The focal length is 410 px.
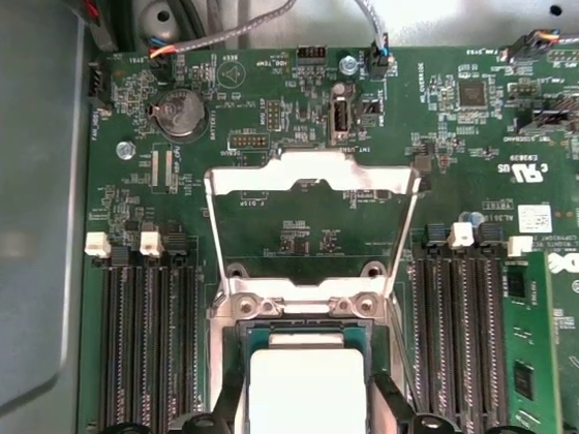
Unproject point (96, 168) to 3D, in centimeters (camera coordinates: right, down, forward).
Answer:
(-8.1, -2.0, 17.1)

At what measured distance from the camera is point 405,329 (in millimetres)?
161

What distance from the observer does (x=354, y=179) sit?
0.12 metres

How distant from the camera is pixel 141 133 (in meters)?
0.17

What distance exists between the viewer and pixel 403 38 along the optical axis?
191 mm

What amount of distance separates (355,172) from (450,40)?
0.12 metres

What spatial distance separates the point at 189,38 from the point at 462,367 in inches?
7.20

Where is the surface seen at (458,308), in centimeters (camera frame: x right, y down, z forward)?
(6.6, 3.6, 16.0)

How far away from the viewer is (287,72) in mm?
175

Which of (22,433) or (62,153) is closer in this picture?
(22,433)

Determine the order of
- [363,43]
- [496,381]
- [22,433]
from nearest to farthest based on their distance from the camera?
[22,433] → [496,381] → [363,43]

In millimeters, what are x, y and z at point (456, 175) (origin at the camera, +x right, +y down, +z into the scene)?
(69, -17, 169)

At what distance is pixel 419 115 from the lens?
0.17 metres

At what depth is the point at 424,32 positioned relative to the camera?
0.19m

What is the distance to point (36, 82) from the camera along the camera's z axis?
14.2 centimetres

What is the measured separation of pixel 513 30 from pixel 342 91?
0.10m

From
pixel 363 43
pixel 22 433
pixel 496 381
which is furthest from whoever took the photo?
pixel 363 43

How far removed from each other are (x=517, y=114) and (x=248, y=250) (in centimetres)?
12.6

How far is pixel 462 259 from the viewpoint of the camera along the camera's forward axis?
0.525 feet

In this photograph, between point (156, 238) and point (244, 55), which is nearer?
point (156, 238)

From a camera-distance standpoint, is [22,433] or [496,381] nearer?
[22,433]

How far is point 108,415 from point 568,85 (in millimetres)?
232

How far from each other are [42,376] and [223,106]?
123 millimetres
